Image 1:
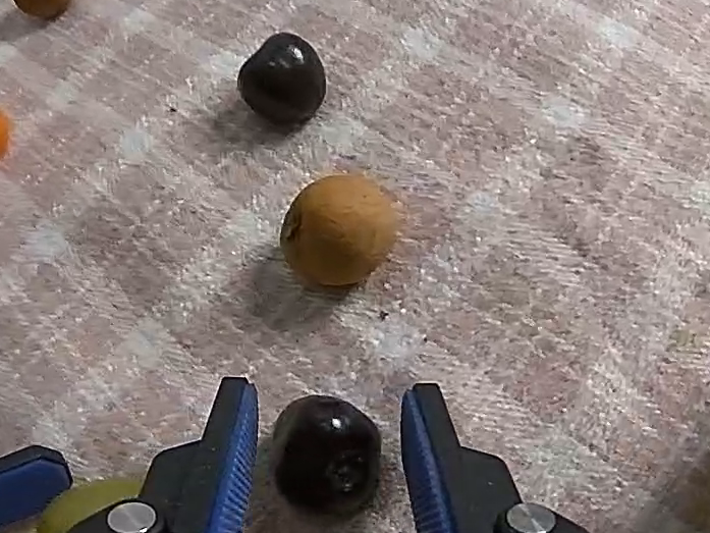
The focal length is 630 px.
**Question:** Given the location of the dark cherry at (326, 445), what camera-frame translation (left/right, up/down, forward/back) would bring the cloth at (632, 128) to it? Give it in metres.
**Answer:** 0.084 m left / 0.071 m down / 0.033 m back

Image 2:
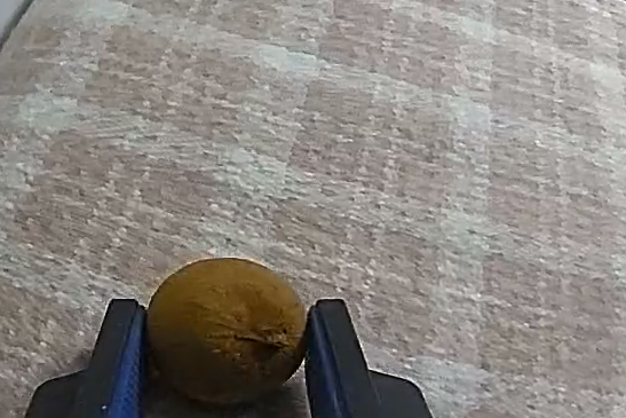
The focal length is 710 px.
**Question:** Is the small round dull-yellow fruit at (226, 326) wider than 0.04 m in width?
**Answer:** No

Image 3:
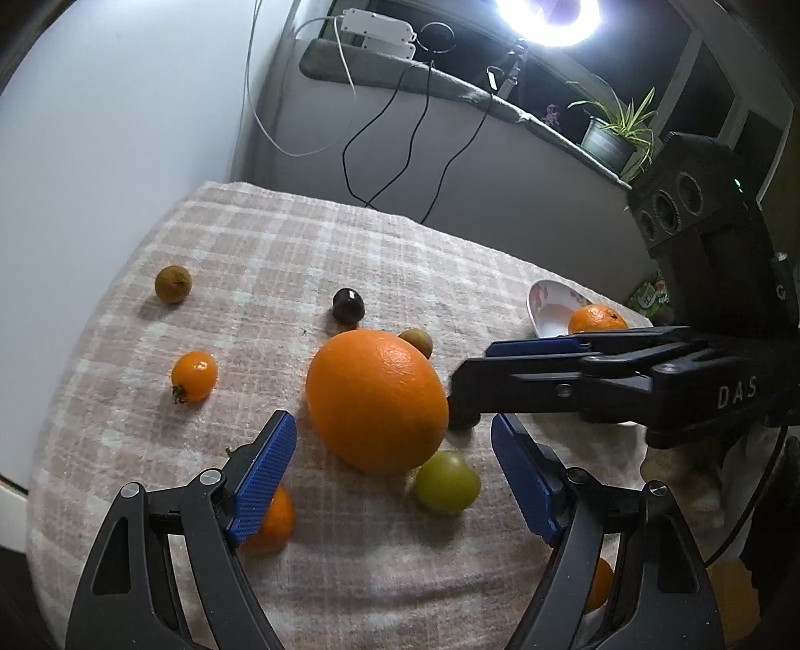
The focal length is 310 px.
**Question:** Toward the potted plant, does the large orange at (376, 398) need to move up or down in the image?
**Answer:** Up

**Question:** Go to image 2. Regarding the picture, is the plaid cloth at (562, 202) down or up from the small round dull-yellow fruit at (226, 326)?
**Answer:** Up

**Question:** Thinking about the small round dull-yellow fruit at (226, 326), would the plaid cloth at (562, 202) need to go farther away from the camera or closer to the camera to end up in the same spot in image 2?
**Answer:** Closer

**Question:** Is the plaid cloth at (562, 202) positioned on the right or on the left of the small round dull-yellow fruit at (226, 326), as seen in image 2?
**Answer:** Right

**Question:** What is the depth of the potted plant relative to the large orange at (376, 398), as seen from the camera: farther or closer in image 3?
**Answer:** Farther

